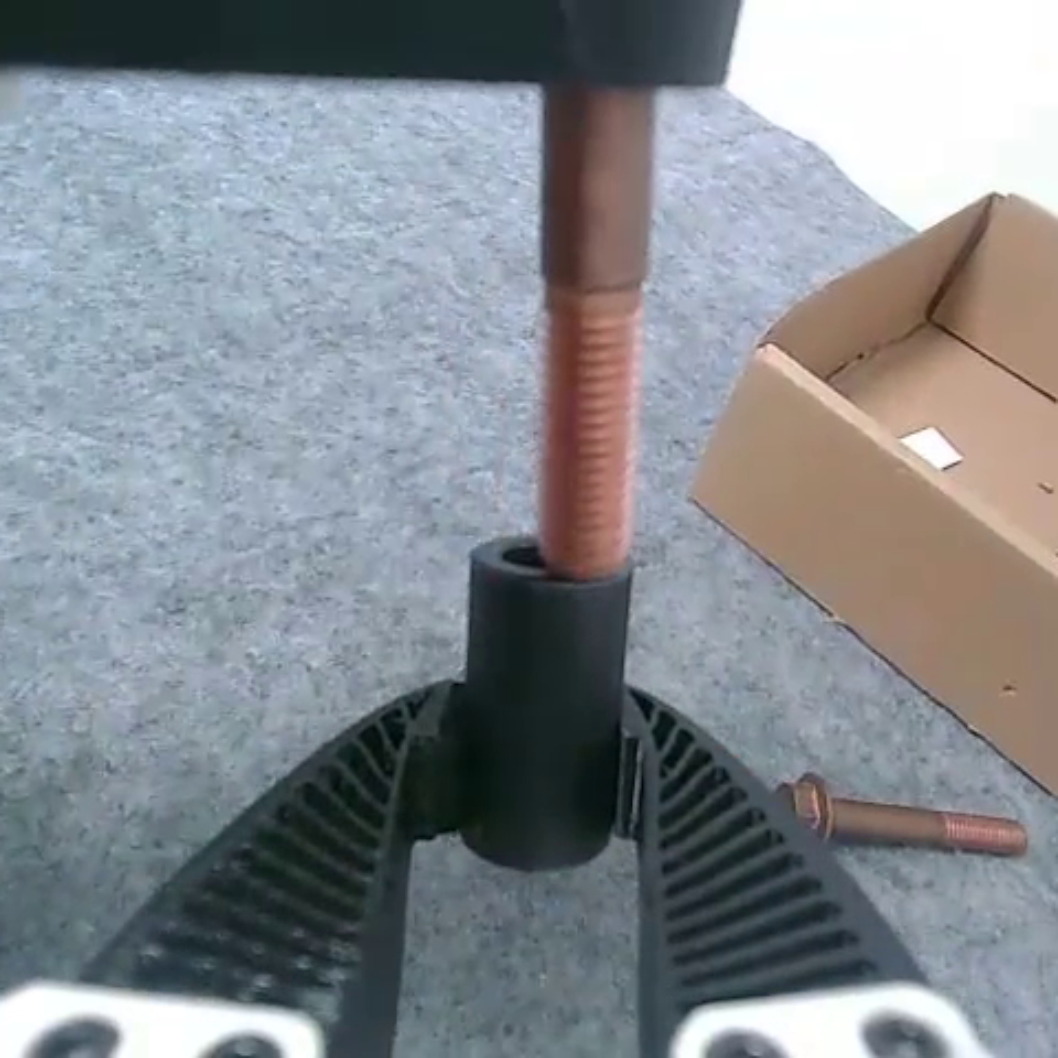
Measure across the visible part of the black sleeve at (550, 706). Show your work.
Real size: about 2.1 cm
Edges: (454, 695), (620, 714)
Apparent size = sqrt((620 - 454)^2 + (714 - 695)^2) = 167 px
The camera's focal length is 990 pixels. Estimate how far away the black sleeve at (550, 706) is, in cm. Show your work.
Depth = focal length * real size / apparent size = 990 * 2.1 / 167 = 12.4 cm
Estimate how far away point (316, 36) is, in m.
0.09
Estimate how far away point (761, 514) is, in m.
0.32
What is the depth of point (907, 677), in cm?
31.7
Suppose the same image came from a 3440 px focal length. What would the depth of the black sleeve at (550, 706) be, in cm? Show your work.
Depth = focal length * real size / apparent size = 3440 * 2.1 / 167 = 43.3 cm
